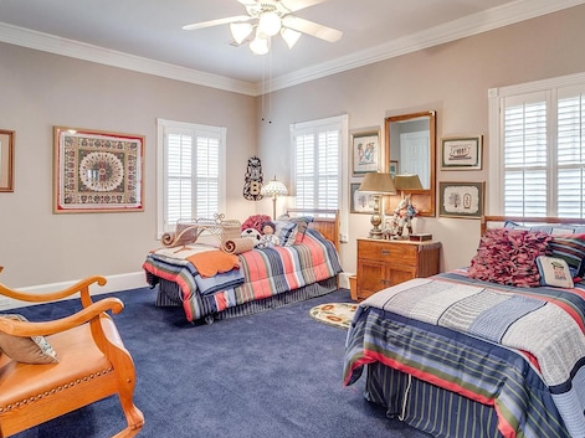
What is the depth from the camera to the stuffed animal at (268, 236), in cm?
473.0
